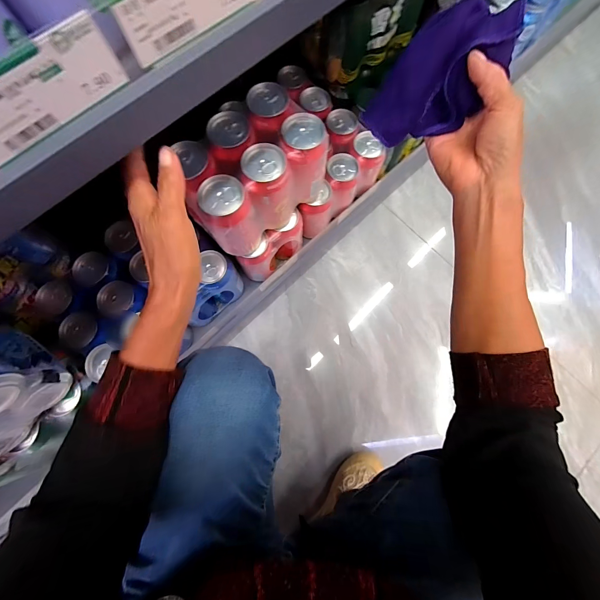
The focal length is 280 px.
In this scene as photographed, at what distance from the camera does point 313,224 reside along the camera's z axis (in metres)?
0.501

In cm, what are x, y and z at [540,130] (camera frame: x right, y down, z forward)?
(66.8, -47.0, 77.6)

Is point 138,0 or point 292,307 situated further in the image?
point 292,307

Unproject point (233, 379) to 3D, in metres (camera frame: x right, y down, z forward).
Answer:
(-0.064, 0.076, 0.268)

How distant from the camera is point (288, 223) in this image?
448 mm

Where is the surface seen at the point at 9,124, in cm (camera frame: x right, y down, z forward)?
(-16.4, -9.9, 15.7)

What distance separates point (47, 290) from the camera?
0.416m

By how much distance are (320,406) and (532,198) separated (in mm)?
792

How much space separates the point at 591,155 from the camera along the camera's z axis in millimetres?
759

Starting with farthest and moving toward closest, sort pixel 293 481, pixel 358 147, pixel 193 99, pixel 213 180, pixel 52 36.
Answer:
pixel 293 481, pixel 358 147, pixel 213 180, pixel 193 99, pixel 52 36

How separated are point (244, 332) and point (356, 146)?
1.448ft

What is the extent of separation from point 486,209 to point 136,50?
0.296 meters

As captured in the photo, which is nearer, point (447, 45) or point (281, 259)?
point (447, 45)

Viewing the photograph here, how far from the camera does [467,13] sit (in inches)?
9.22

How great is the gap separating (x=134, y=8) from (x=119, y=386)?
26.1 centimetres

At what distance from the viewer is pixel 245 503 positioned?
30.4 centimetres

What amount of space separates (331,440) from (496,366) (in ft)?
1.450

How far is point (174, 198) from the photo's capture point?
0.737ft

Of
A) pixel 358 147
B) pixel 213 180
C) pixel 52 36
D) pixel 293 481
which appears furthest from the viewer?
pixel 293 481

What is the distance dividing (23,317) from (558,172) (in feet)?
4.005

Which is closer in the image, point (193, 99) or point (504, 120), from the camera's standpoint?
point (193, 99)

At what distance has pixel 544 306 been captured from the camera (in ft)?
2.268

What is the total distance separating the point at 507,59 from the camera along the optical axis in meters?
0.258
